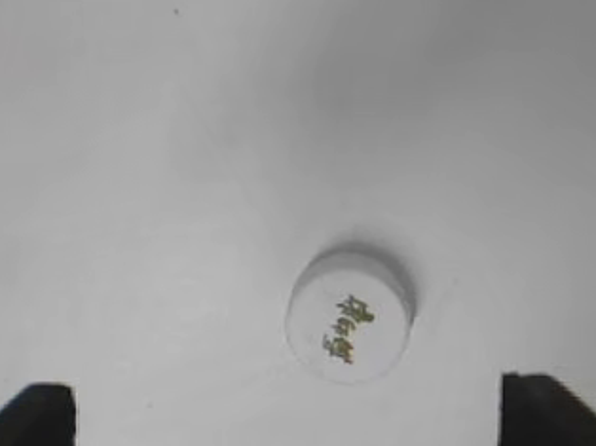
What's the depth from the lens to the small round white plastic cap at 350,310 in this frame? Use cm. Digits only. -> 19.1
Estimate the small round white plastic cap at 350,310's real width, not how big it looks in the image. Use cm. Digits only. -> 2.5
